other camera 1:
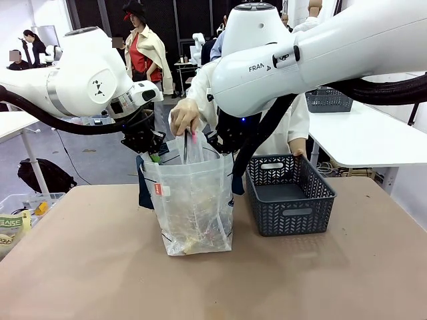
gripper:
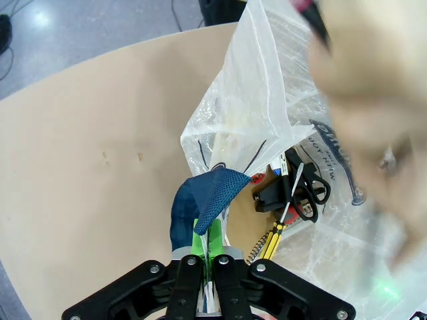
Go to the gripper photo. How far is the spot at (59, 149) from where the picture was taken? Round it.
~35 cm

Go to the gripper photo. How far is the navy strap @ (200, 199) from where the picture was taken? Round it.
~12 cm

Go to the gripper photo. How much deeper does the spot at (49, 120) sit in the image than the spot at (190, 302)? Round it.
~27 cm

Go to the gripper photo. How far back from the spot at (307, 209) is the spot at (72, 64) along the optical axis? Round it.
~83 cm

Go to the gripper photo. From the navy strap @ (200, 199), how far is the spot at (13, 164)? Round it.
~42 cm

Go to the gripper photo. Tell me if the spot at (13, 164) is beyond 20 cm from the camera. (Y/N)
Y

